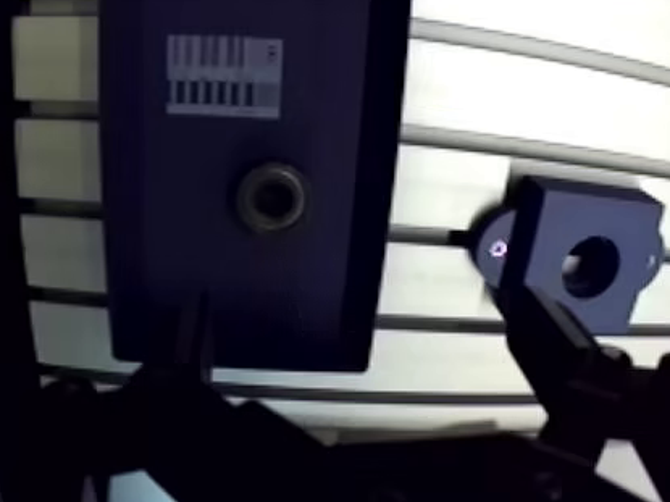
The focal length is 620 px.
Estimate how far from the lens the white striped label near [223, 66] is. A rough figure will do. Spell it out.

Twenty-six centimetres

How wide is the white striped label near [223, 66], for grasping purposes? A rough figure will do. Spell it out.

Four centimetres

